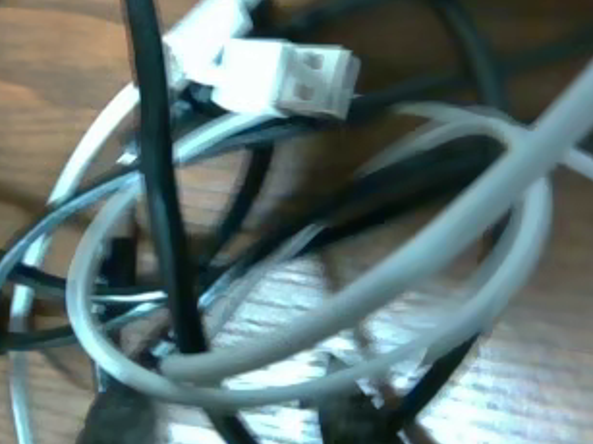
<question>Find the depth of the spot at 128,97.</question>
<answer>About 14.7 cm from the camera.</answer>
<question>How far from the spot at 294,74 is the spot at 120,70?</question>
<answer>I'd say 5.3 cm.</answer>
<question>Measure the spot at 427,124 to the spot at 0,263, straight line.</question>
<answer>Approximately 10.4 cm.</answer>
<question>The spot at 311,53 and the spot at 55,253: which one is nearer to the camera?</question>
<answer>Going with the spot at 311,53.</answer>
<question>Check whether the distance from the camera to the spot at 294,74 is below 5 cm. Answer yes or no.</question>
<answer>no</answer>
<question>How far does the spot at 120,70 lie from the point of view of this shot?</question>
<answer>Somewhere near 14.7 cm.</answer>
